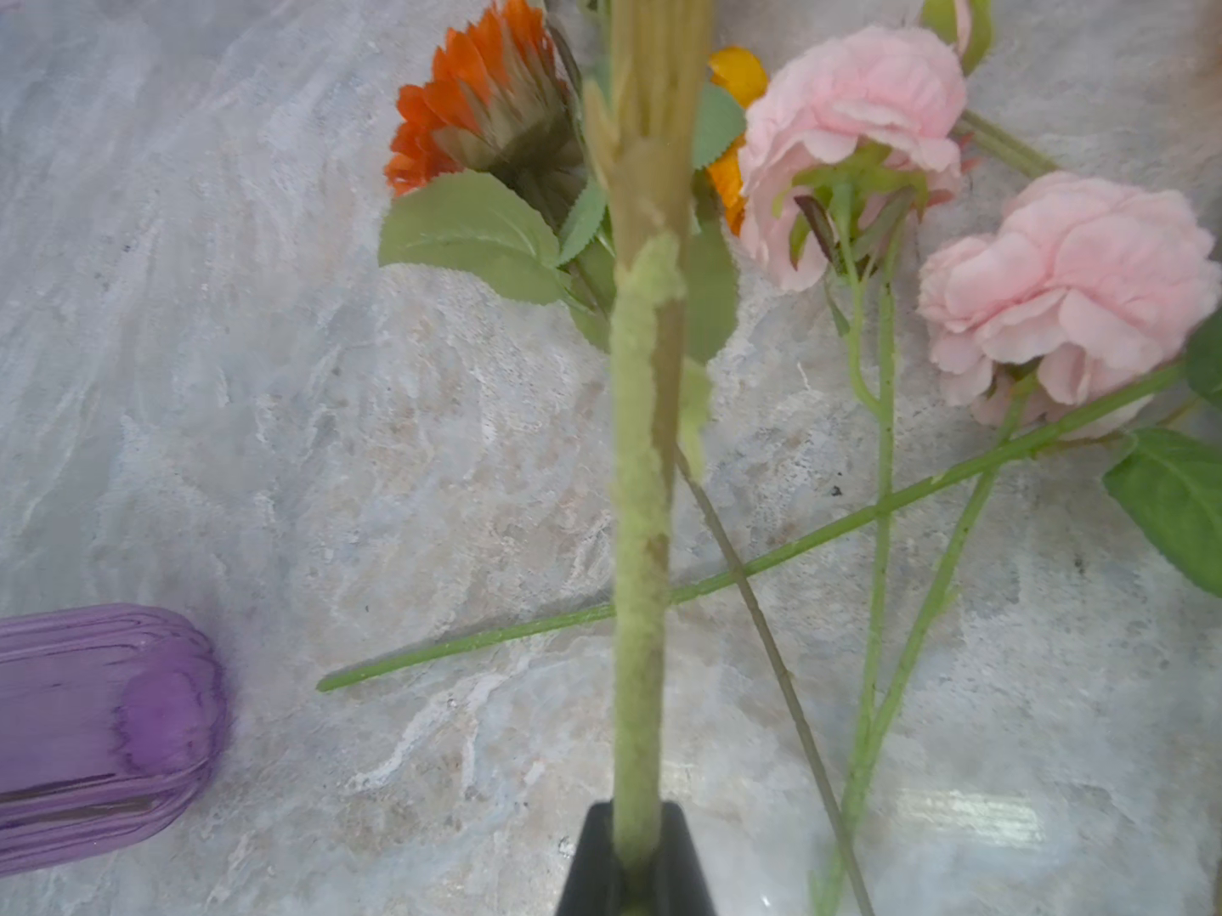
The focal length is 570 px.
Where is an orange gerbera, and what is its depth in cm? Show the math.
Pixel: (488, 115)
Edges: (400, 93), (567, 105)
Size in the image = sqrt((567 - 400)^2 + (105 - 93)^2) = 167 px
Actual size: about 6.2 cm
Depth = focal length * actual size / size in the image = 570 * 6.2 / 167 = 21.2 cm
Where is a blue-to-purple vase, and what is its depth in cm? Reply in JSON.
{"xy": [58, 749], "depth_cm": 23.9}
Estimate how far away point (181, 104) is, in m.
0.368
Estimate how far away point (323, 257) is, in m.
0.311
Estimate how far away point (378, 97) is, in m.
0.314
